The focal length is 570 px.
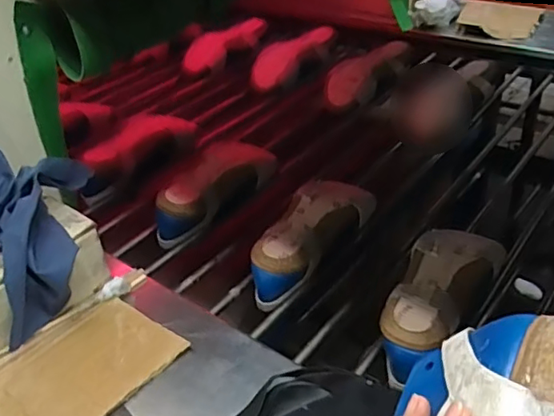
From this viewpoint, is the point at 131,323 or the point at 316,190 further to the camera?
the point at 316,190

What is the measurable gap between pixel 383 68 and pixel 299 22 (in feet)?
1.650

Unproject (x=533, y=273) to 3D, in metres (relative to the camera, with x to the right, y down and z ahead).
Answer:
(0.565, 0.144, 1.245)

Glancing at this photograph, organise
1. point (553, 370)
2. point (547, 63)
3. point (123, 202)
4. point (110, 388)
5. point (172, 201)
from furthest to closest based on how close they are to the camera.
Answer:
point (547, 63) > point (123, 202) > point (172, 201) > point (110, 388) > point (553, 370)

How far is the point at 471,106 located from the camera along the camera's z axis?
3.504 ft

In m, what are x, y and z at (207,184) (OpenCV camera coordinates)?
(-0.102, -0.035, 0.831)

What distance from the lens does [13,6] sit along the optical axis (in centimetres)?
62.4

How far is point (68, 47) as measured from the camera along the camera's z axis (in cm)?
65.6

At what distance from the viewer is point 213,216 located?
0.831 m

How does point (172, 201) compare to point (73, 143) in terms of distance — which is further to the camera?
point (73, 143)

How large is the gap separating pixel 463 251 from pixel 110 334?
412mm

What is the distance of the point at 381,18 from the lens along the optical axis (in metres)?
1.355

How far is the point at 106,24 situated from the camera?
640 mm

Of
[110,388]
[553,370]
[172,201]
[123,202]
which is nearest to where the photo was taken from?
[553,370]

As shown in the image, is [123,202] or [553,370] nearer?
[553,370]

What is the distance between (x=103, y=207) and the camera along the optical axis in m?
0.920

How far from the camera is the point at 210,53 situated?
134.3cm

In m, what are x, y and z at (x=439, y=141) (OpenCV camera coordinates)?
(0.304, -0.125, 1.054)

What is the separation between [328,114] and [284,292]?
504 millimetres

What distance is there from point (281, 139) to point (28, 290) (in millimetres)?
579

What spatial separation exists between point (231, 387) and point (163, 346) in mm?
90

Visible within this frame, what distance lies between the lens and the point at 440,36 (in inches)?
52.55

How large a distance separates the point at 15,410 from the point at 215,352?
198 millimetres
